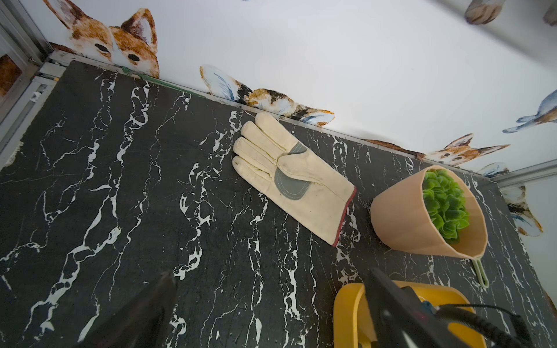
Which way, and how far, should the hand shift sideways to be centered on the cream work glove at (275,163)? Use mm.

right 6 mm

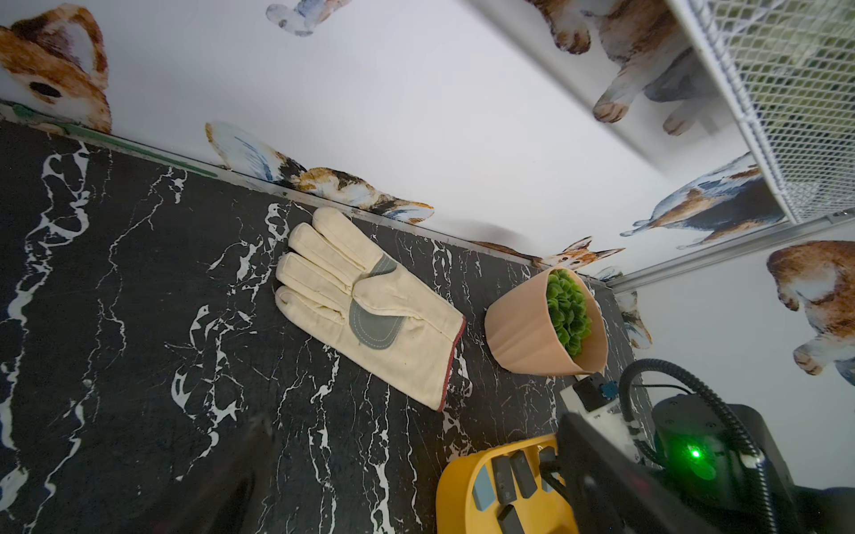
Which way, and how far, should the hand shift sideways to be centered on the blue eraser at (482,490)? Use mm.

right 74 mm

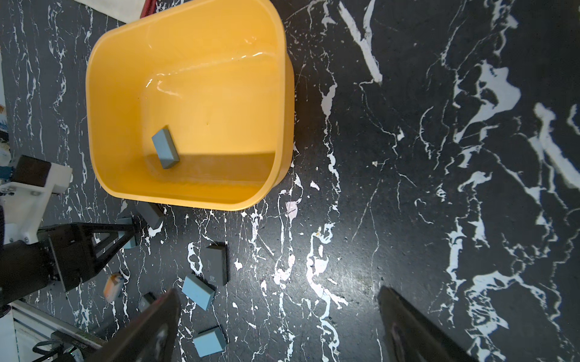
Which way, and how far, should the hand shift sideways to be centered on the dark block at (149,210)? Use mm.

left 190 mm

